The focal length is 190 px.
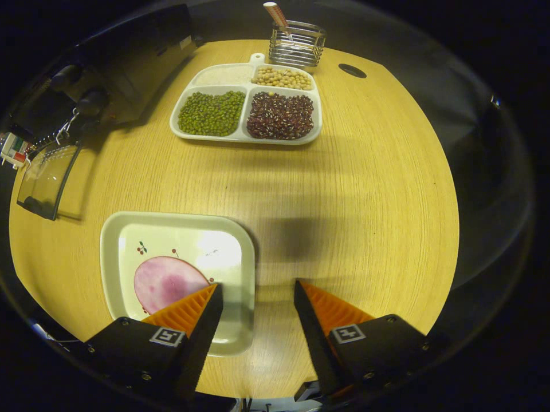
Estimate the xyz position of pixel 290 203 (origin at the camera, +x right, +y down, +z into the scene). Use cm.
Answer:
(1.4, -0.3, 15.8)

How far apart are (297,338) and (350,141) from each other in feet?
0.780

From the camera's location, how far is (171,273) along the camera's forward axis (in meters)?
0.127

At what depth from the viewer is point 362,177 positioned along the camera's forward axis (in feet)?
0.562

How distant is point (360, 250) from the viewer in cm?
15.5

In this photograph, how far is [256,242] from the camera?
0.486 feet

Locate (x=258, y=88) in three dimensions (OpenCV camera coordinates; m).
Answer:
(-0.014, -0.151, 0.166)

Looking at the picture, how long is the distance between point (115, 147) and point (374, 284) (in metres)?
0.353

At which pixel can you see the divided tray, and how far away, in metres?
[247,102], 0.158 metres

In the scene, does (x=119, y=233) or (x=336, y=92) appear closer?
(x=119, y=233)

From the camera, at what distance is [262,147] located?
16.7 centimetres

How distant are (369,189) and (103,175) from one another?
307 mm

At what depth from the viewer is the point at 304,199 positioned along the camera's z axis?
0.160m

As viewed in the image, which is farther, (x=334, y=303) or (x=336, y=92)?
(x=336, y=92)

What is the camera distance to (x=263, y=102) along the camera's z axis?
0.166 meters

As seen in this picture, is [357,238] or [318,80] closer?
[357,238]

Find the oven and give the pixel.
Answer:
(116, 68)

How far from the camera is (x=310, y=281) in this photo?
145mm

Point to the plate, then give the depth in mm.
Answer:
(179, 275), 128 mm

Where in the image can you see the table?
(356, 189)

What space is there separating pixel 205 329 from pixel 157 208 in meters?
0.127

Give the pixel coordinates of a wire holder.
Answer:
(296,45)
